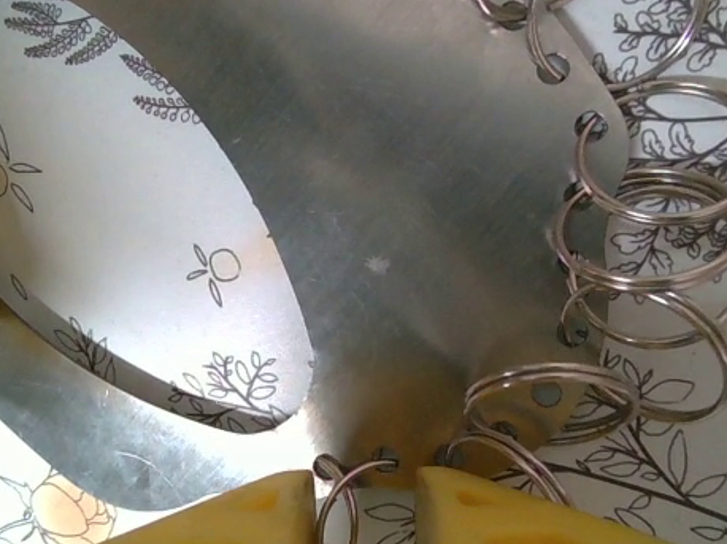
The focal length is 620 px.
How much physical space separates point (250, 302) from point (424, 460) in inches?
1.52

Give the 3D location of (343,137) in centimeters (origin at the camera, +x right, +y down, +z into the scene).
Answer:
(-0.3, -2.2, 9.9)

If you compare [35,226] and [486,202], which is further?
[35,226]

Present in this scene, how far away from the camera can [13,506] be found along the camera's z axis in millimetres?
121

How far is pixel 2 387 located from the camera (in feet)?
0.393

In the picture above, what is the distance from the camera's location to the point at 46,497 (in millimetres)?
119

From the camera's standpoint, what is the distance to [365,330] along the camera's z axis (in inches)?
3.94

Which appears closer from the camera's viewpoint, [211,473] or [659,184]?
[659,184]

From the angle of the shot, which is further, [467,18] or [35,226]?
[35,226]

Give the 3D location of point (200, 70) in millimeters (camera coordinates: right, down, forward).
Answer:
(-28, -34, 104)

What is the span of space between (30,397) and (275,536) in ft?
0.236

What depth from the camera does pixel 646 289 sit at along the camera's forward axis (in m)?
0.089

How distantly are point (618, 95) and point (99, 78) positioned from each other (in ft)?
0.285

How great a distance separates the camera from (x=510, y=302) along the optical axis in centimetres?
9.4

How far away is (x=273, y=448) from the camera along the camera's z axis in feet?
0.346

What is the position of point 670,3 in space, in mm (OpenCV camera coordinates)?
(43, -37, 85)

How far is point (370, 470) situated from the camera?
0.101m

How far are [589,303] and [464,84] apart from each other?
37 mm

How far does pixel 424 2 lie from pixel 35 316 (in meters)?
0.090

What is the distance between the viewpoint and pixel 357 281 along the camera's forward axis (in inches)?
3.92

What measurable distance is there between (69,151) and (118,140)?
11mm
